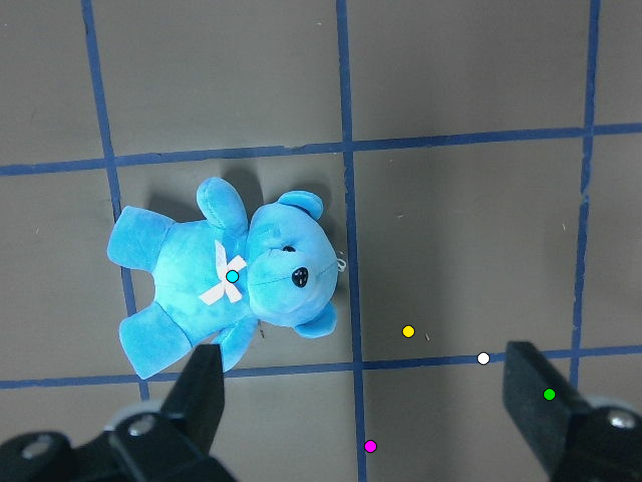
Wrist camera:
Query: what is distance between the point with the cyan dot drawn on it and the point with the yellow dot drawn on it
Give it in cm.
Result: 20
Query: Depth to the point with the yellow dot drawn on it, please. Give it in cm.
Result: 49
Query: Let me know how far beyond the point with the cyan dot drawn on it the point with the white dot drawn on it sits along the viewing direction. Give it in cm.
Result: 7
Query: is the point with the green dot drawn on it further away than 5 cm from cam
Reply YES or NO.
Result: YES.
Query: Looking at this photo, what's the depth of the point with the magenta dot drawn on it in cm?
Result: 51
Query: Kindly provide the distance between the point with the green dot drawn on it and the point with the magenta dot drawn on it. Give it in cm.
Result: 43
